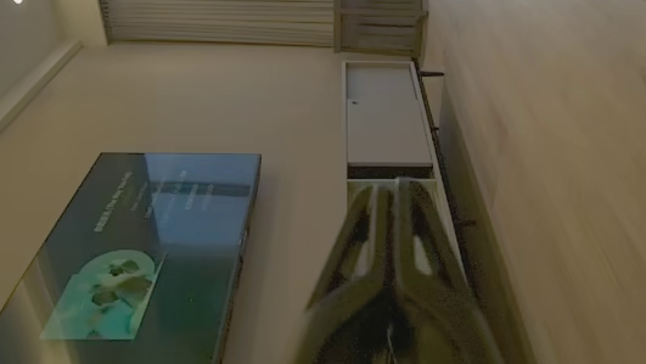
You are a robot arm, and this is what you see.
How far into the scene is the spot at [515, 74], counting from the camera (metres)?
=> 1.70
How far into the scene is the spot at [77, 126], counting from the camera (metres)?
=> 3.54
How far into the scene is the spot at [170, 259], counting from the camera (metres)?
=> 2.39
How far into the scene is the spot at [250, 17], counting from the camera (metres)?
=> 4.03
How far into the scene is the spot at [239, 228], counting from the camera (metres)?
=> 2.50
